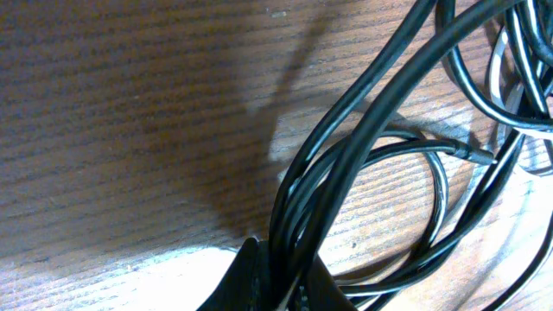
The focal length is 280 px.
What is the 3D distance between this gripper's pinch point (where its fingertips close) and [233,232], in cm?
1.6

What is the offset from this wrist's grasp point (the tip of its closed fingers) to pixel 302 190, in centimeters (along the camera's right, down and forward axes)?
(0.9, -2.3, -0.7)

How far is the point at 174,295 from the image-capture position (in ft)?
0.321

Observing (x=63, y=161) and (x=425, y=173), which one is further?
(x=425, y=173)

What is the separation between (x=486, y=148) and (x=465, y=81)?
1.63 inches

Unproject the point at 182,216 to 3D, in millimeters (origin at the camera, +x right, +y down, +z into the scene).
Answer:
(-30, 19, 88)

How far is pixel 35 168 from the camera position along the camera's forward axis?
7.0 cm

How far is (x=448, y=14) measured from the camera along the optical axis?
93 millimetres

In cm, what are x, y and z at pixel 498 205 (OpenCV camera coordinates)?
(11.7, 2.6, 14.8)

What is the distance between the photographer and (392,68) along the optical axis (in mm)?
94

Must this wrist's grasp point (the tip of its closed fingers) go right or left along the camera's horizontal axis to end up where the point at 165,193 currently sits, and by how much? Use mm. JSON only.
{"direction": "left", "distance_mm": 33}

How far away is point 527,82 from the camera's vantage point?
0.109 metres

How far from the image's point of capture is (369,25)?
3.44 inches

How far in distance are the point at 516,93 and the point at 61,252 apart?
17.5cm

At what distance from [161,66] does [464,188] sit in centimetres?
13.9

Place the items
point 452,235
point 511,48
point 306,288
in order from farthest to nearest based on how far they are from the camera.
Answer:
point 452,235 → point 511,48 → point 306,288

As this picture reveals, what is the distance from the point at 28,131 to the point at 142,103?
27 mm

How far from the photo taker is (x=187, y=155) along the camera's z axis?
0.082m

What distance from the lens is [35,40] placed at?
0.061 metres

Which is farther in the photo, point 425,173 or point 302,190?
point 425,173

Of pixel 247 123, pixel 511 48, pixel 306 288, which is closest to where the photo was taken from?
pixel 306 288

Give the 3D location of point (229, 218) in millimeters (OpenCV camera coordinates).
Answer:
(-17, 21, 94)

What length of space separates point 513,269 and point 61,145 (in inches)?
9.80

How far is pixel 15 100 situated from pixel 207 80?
0.044 metres

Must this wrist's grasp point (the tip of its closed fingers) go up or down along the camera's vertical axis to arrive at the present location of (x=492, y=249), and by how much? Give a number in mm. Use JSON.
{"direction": "down", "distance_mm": 21}

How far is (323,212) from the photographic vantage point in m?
0.073

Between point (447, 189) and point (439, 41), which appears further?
point (447, 189)
